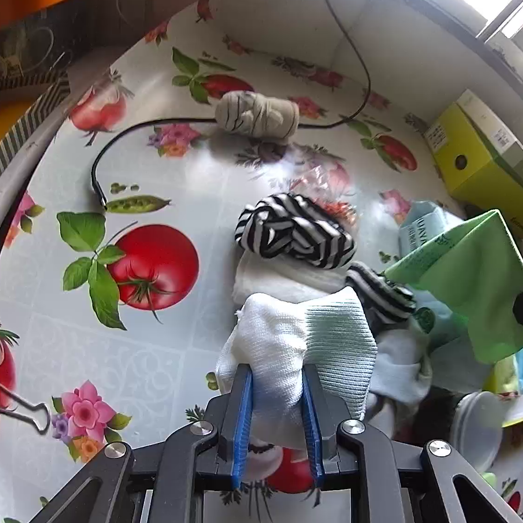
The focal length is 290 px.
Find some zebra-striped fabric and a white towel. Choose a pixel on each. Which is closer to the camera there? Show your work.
Zebra-striped fabric: pixel (286, 223), depth ≈ 18.1 cm
White towel: pixel (276, 336), depth ≈ 11.4 cm
Depths: 11.4 < 18.1
Closer to the camera: white towel
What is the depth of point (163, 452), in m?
0.067
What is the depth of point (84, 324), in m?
0.163
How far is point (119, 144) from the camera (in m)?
0.207
